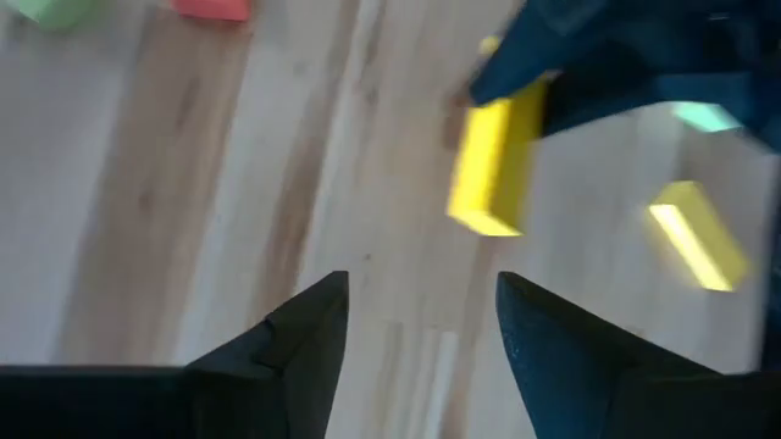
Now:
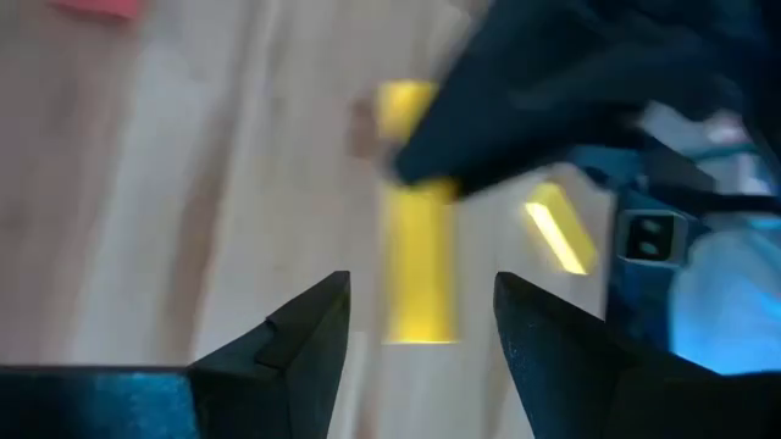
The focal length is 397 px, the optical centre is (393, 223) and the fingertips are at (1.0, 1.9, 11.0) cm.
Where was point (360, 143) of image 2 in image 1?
[448, 134]
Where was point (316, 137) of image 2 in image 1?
[404, 128]
